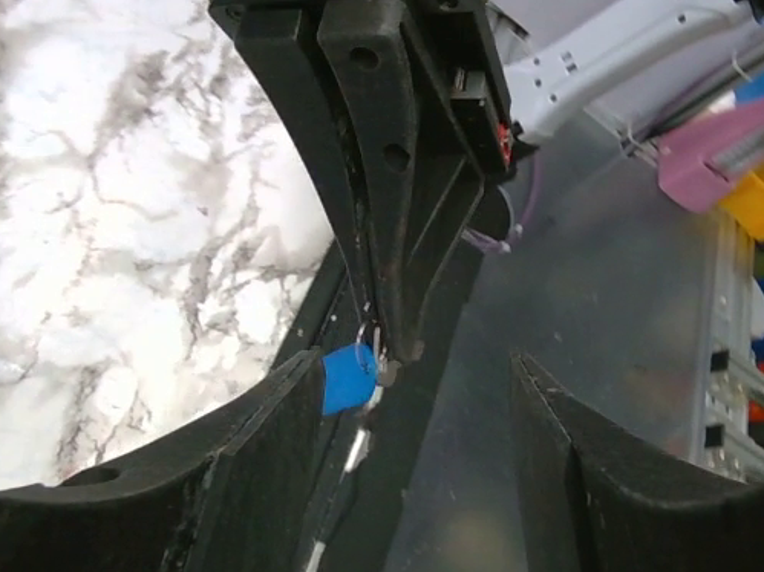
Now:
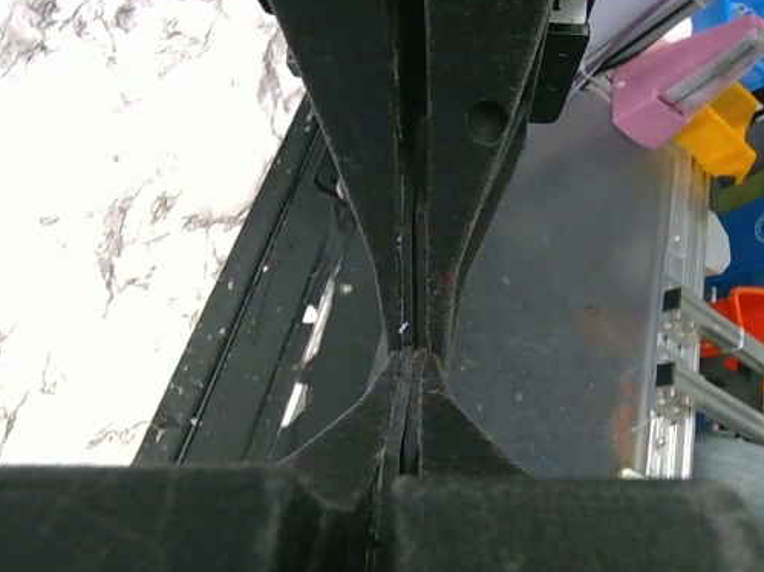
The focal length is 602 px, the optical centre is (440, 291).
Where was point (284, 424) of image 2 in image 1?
[347, 469]
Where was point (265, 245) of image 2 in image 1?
[332, 296]
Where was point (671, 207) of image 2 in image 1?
[716, 269]
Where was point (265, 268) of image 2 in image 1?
[333, 317]
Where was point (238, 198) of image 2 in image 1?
[310, 251]
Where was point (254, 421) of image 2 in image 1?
[319, 465]
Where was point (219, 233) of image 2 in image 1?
[293, 283]
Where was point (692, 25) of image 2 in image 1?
[735, 96]
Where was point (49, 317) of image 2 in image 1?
[139, 356]
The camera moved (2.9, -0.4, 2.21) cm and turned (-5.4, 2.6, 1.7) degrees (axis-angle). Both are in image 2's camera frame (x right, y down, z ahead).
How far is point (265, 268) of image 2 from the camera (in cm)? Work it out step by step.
In image 1: (333, 317)
Lens distortion: small
With the camera's turn undone = (333, 317) rotated by (5.4, -2.6, -1.7) degrees = (305, 264)
Shift in x = 305 - 265 = 40 px
Pixels from centre = 305 - 440 = -135 px
Depth = (focal length · move right - pixels from centre · move ahead) / shift = (602 · 2.9 - (-135) · 2.21) / 40 = (1745.8 - (-298.35)) / 40 = 2044.15 / 40 = 51.1 cm
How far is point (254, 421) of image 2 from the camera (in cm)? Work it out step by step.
In image 1: (319, 465)
Lens distortion: small
With the camera's turn undone = (319, 465) rotated by (5.4, -2.6, -1.7) degrees = (298, 410)
Shift in x = 298 - 254 = 44 px
Pixels from centre = 298 - 440 = -142 px
Depth = (focal length · move right - pixels from centre · move ahead) / shift = (602 · 2.9 - (-142) · 2.21) / 44 = (1745.8 - (-313.82)) / 44 = 2059.62 / 44 = 46.8 cm
